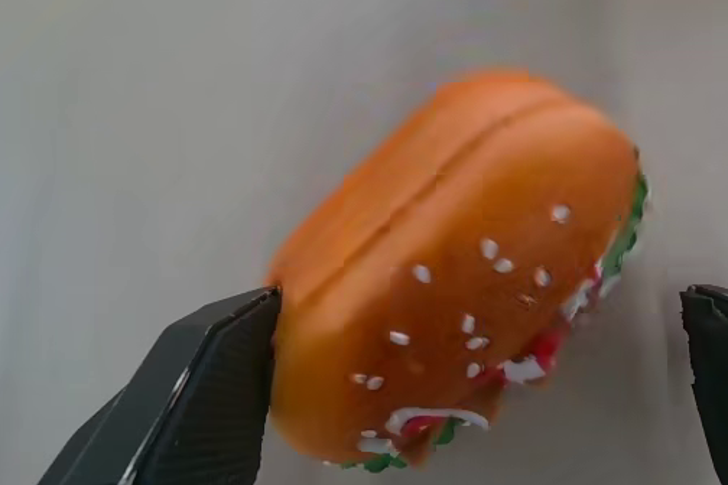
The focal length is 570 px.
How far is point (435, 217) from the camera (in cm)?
8.1
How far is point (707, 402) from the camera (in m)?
0.09
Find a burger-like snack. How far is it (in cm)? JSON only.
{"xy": [438, 280], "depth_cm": 8.1}
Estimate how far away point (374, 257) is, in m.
0.08
